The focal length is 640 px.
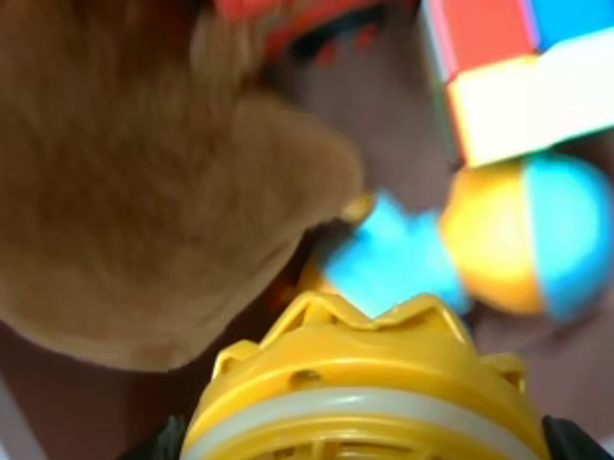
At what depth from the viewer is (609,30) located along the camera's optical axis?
16.4 cm

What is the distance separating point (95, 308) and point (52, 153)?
3.7 cm

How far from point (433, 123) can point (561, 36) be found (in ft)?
0.208

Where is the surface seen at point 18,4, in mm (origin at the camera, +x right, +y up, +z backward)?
(-71, 56, -164)

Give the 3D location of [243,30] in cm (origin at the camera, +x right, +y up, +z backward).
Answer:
(-1.5, 5.0, -16.1)

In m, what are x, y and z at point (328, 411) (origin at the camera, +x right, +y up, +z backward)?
(0.003, -0.020, -0.071)

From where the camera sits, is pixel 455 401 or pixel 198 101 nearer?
pixel 455 401

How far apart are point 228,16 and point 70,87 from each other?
0.041 meters

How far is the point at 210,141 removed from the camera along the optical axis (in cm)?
15.5

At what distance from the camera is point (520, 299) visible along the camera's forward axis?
18.4 centimetres

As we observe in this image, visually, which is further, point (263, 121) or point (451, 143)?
point (451, 143)

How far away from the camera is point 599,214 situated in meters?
0.181

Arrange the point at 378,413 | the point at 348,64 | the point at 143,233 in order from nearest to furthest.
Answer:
the point at 378,413 → the point at 143,233 → the point at 348,64

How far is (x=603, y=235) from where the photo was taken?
0.590 feet

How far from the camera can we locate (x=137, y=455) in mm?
81

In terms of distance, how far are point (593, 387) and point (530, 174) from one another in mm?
70

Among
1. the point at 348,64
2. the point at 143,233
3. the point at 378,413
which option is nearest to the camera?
the point at 378,413

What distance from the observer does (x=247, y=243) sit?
15.5cm

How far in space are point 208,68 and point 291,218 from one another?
4.3 cm

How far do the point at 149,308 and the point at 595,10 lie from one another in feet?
0.452

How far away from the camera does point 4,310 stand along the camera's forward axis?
0.155m

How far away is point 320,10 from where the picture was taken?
174mm

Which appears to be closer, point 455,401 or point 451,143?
point 455,401
